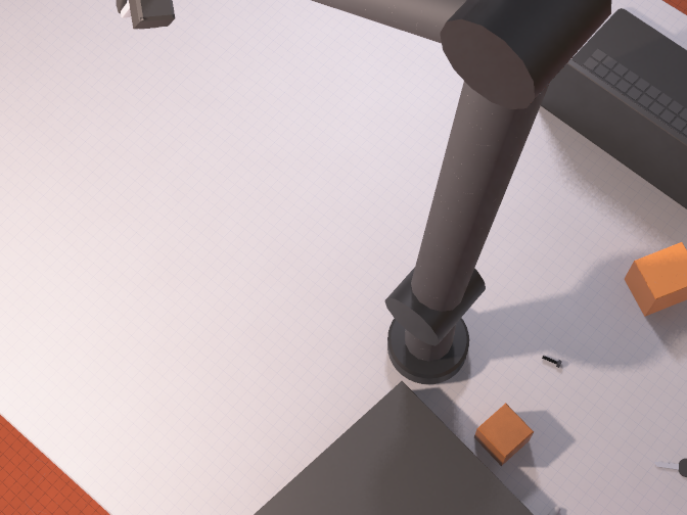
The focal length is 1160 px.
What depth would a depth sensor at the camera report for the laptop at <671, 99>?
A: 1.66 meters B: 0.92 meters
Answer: A
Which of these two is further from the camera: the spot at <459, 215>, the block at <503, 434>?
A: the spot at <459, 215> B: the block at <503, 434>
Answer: B
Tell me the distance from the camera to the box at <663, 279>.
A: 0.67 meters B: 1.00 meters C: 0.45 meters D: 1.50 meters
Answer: D
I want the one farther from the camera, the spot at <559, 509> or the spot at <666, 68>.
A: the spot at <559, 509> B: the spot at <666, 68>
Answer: B
